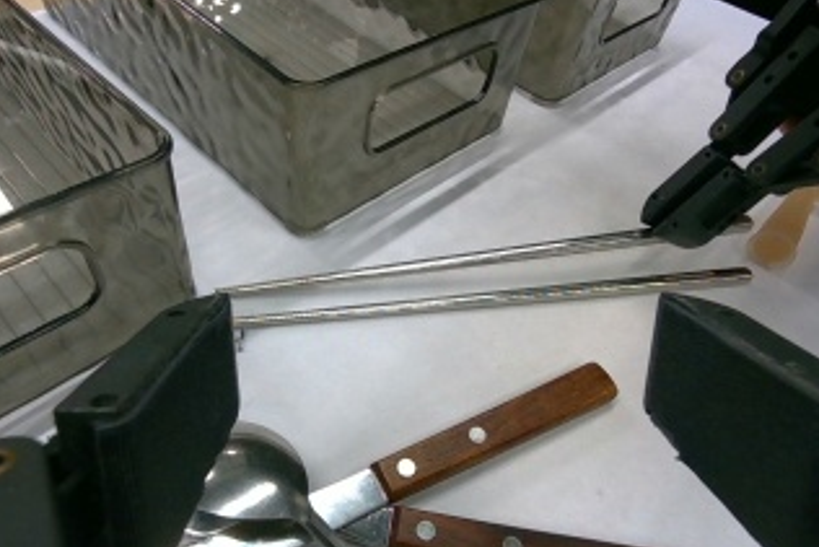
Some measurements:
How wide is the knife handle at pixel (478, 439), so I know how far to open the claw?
around 1.4 centimetres
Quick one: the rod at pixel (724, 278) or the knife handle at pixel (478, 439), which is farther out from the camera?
the rod
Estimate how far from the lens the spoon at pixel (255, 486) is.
around 16.7 centimetres
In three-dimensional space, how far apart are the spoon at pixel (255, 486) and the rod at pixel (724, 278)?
around 22.7 centimetres
